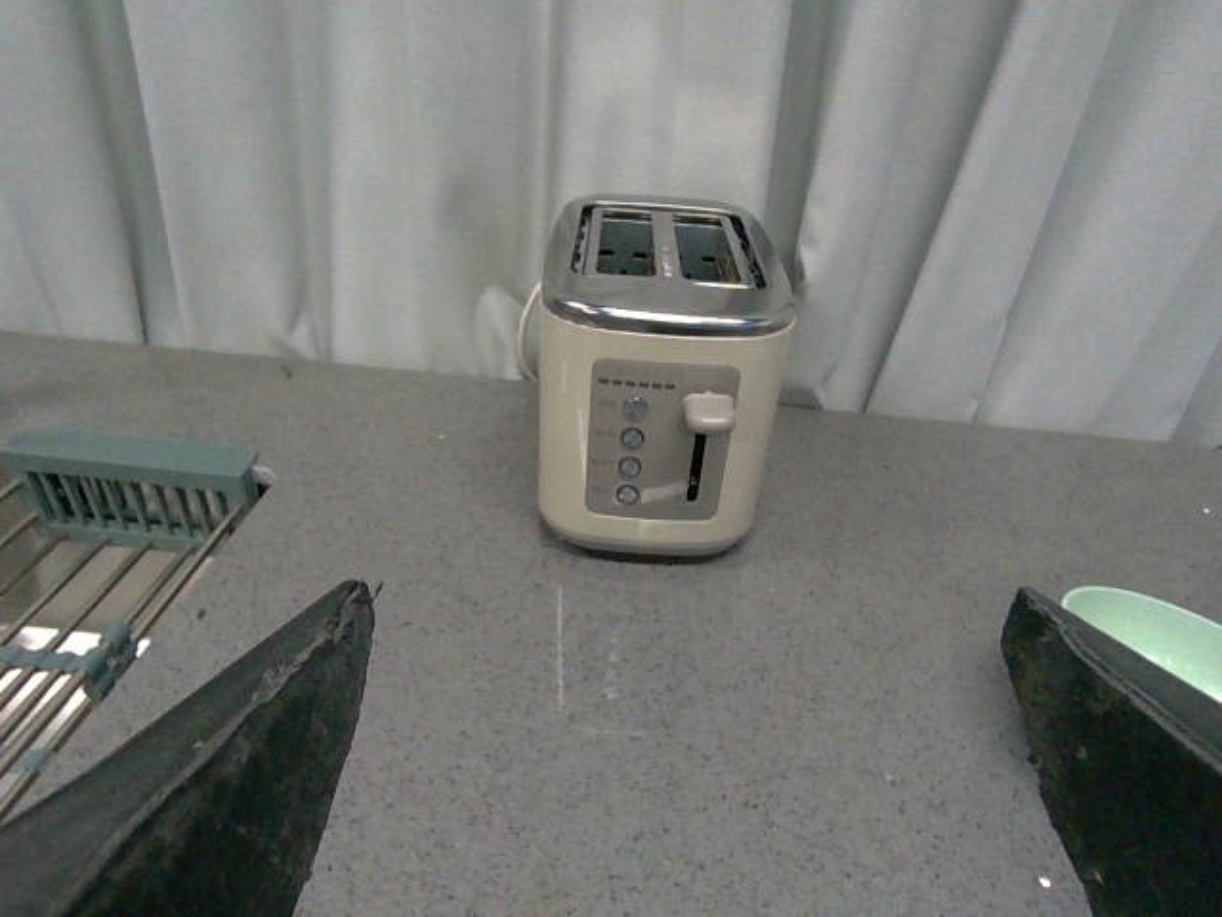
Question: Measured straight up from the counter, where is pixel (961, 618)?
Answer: around 0.0in

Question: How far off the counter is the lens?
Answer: around 13.2in

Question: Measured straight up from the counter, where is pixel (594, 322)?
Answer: around 6.9in

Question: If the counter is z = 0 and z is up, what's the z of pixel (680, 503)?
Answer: around 2.4in

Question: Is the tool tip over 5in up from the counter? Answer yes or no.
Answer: yes

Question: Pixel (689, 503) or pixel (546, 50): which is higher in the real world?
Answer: pixel (546, 50)

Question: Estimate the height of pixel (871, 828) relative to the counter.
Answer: around 0.0in

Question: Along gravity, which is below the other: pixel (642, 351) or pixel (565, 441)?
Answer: pixel (565, 441)

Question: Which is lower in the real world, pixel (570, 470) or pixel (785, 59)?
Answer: pixel (570, 470)

